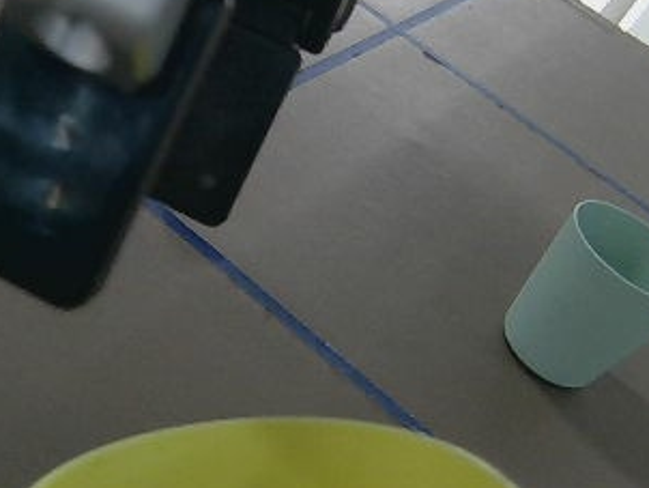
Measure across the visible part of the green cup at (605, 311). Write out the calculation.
Real size: about 6.6 cm
Opposite edges: (546, 252), (639, 345)
Size in pixels = sqrt((639 - 546)^2 + (345 - 252)^2) = 132 px
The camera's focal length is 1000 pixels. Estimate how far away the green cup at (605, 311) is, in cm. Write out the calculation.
Distance = focal length * real size / size in pixels = 1000 * 6.6 / 132 = 50.0 cm
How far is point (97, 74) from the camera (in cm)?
9.7
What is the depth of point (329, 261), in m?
0.56
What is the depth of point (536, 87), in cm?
89.0
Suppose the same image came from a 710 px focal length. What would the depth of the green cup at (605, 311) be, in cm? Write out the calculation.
Distance = focal length * real size / size in pixels = 710 * 6.6 / 132 = 35.5 cm
